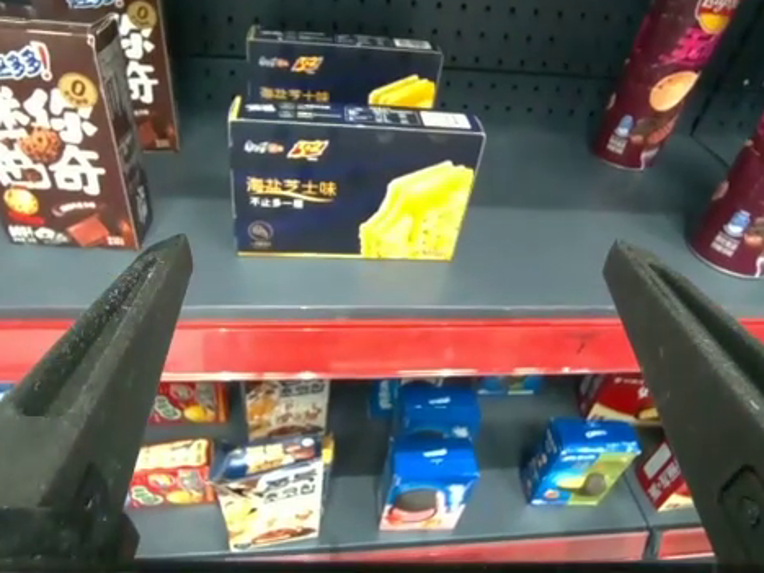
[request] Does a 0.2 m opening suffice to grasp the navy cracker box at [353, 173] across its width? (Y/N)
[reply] Y
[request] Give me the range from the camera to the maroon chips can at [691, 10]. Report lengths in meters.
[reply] 0.451 m
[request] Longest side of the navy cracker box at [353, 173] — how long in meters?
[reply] 0.159 m
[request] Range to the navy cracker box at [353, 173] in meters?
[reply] 0.352 m
